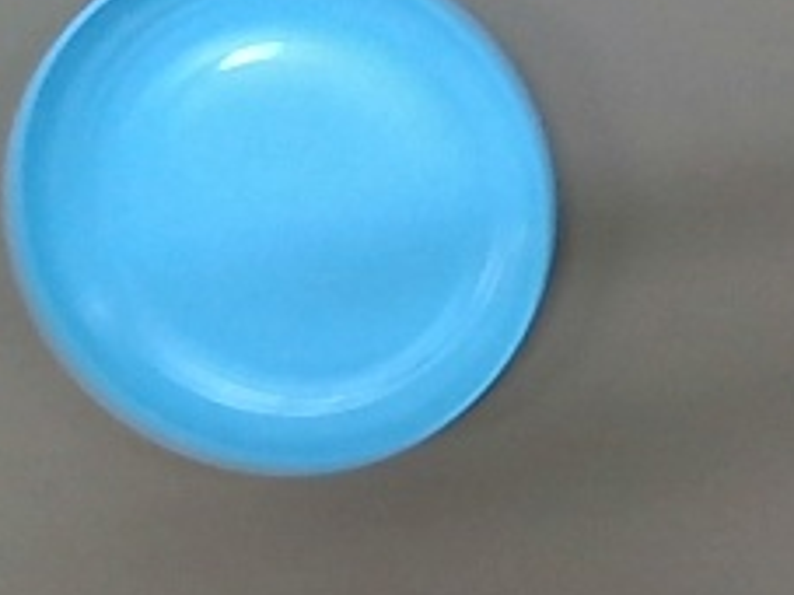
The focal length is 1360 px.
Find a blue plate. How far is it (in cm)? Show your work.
Pixel: (281, 187)
Edges: (8, 204), (554, 204)
Apparent size = 554 - 8 = 546 px
Real size ≈ 19.8 cm
Depth = focal length * real size / apparent size = 1360 * 19.8 / 546 = 49.3 cm
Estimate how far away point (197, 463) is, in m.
0.55
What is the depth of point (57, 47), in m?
0.47
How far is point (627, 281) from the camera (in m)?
0.53
